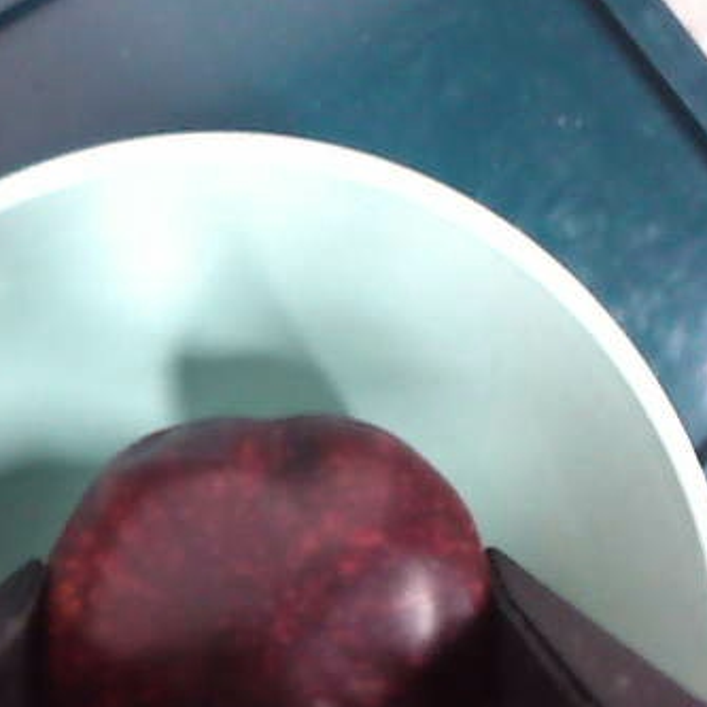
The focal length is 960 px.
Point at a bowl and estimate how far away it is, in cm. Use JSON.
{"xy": [117, 291], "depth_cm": 14.0}
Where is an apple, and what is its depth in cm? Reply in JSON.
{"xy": [268, 593], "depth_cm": 10.1}
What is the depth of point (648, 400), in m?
0.123
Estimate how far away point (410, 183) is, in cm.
12.3
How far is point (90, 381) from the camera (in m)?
0.155
